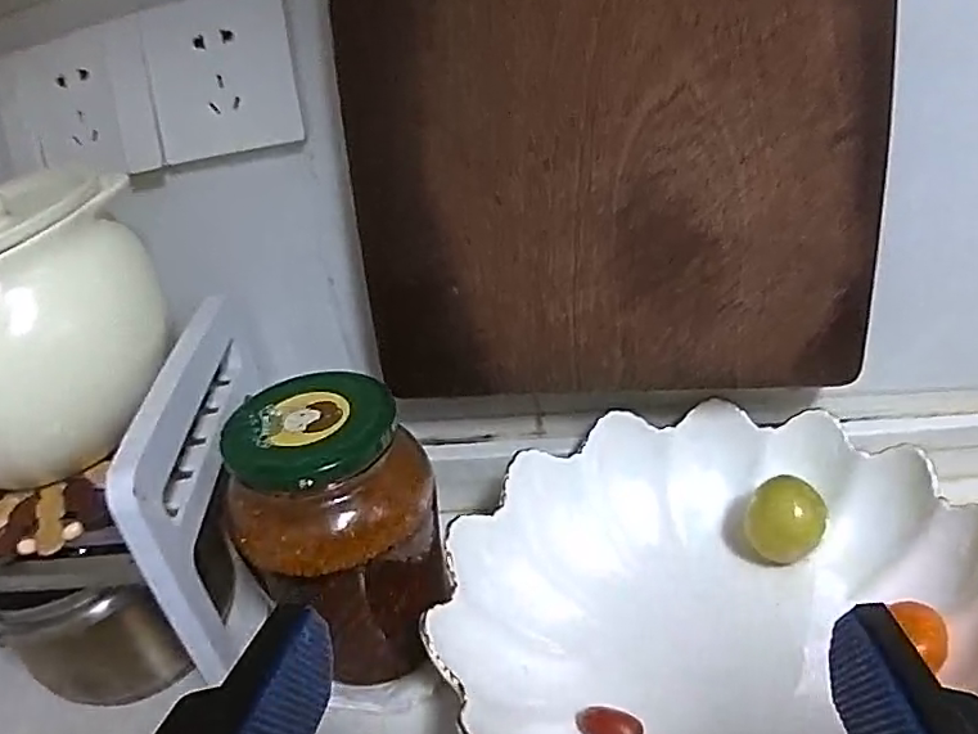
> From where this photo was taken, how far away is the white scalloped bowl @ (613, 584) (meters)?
0.427 metres.
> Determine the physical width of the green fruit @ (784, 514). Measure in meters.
0.045 metres.
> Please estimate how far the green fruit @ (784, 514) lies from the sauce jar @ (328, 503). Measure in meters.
0.238 metres.
